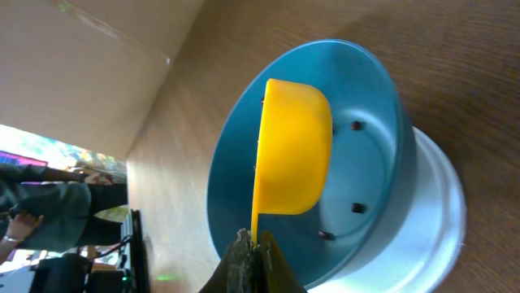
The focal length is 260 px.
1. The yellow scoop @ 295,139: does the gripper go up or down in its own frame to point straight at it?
up
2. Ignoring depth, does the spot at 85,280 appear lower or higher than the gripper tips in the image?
lower
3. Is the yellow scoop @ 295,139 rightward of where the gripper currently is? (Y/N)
Y
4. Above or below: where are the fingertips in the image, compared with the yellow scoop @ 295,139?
below
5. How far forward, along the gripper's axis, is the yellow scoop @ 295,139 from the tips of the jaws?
24mm
